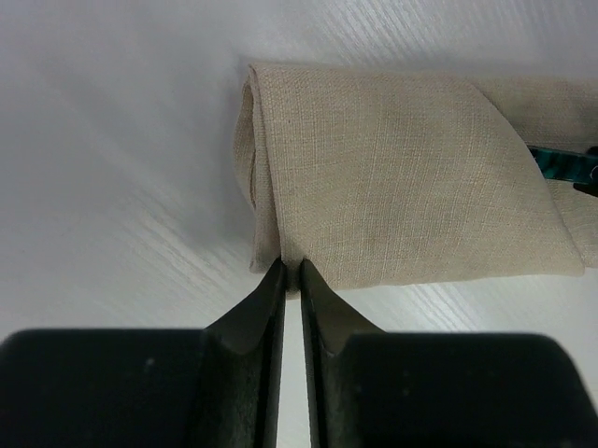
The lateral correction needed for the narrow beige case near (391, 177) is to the right.
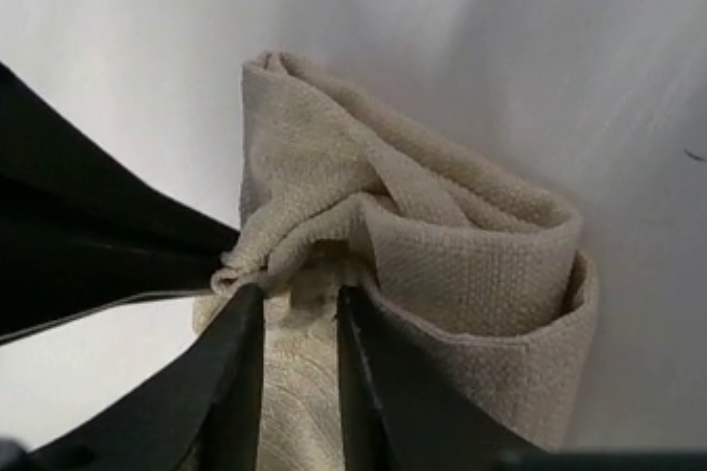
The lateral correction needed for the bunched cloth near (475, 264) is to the right.
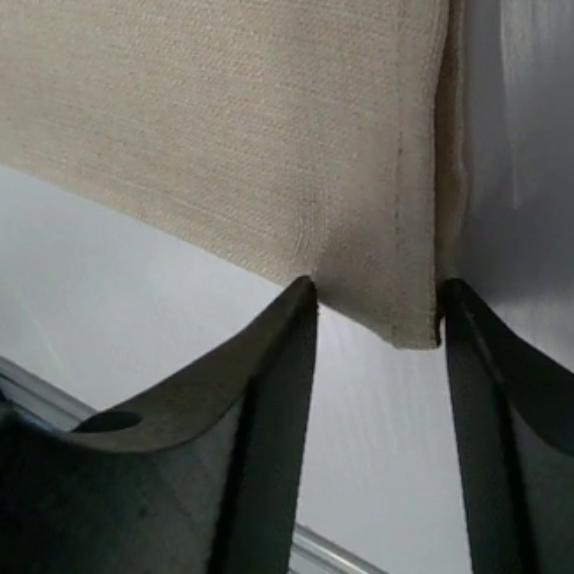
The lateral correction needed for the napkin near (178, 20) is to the left.
